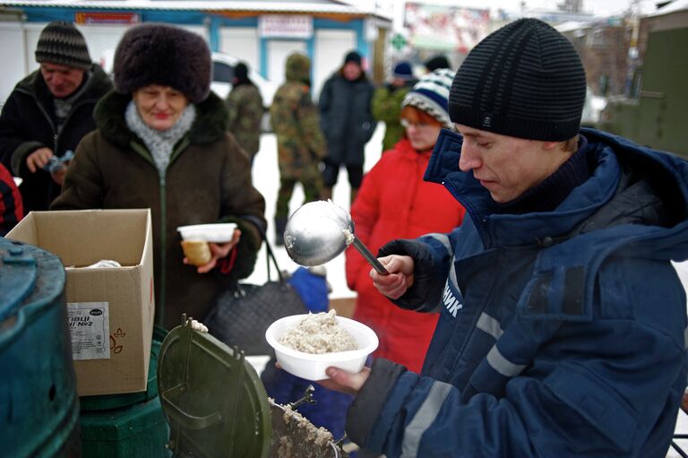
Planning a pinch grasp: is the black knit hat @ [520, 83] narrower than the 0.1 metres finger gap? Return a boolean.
false
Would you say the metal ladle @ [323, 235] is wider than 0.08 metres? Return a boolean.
true
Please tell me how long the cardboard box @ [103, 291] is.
approx. 0.34 metres
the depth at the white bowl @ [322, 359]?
approx. 1.43 metres
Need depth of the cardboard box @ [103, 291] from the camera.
approx. 1.58 metres
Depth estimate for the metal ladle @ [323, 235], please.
approx. 1.51 metres
